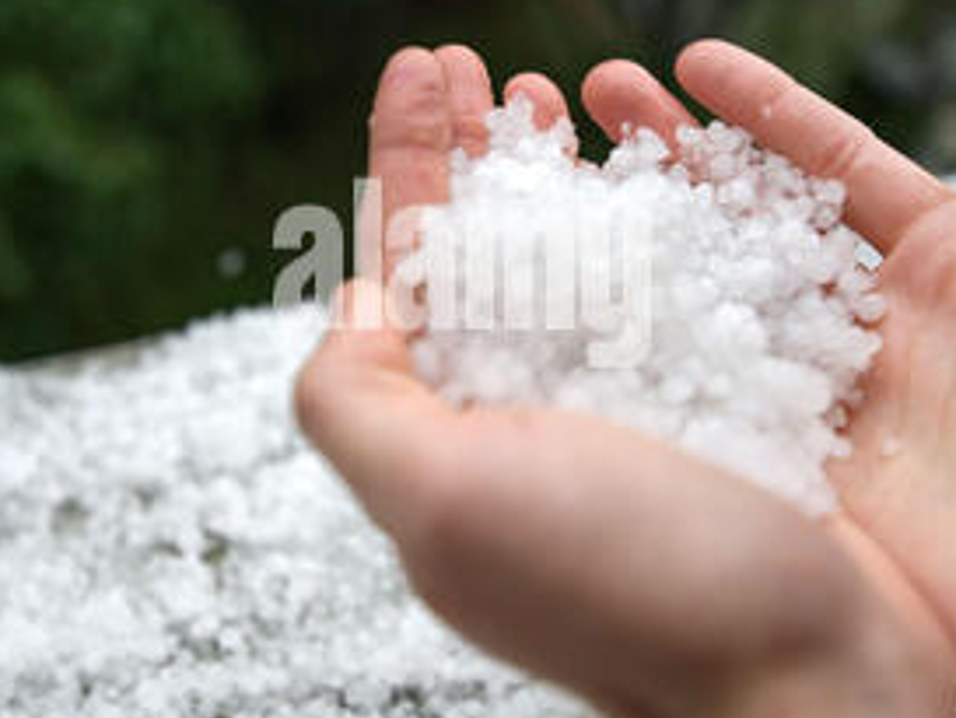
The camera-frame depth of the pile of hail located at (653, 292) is 32.0 cm.
